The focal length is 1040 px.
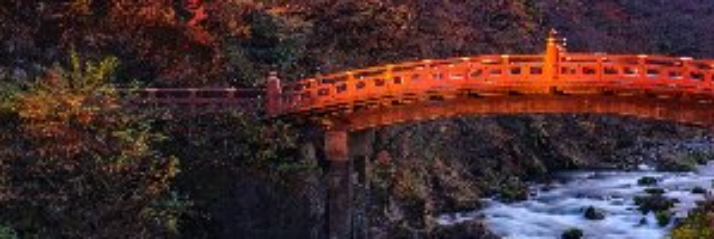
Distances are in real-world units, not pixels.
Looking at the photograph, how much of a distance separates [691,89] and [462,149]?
68.7 feet

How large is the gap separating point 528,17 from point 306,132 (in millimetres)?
26536

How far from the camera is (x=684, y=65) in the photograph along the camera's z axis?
25.6 m

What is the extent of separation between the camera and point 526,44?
2044 inches

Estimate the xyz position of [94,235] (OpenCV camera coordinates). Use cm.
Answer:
(-563, 249, 2263)

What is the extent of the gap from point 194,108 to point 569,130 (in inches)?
1226

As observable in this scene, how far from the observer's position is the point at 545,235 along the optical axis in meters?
36.0

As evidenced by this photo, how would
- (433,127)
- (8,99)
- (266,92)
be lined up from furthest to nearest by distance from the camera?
(433,127), (266,92), (8,99)

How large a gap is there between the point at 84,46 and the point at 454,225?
497 inches

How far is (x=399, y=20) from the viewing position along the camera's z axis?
115 ft

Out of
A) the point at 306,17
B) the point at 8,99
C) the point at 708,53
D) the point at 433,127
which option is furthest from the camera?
the point at 708,53

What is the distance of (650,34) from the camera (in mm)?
66843

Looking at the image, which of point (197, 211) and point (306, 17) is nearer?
point (197, 211)

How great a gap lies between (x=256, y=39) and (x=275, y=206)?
7.00m

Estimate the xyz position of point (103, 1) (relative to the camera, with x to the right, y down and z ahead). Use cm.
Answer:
(-747, -350, 3103)

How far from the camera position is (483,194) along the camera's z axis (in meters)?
43.3

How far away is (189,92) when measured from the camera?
2767cm

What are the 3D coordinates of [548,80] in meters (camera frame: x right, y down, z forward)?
(4.80, -0.99, 25.99)

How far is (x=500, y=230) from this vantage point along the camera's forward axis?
3644 cm

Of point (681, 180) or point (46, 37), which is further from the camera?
point (681, 180)

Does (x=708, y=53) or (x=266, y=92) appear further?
(x=708, y=53)

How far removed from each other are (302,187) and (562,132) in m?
28.9

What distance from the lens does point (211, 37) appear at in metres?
30.7
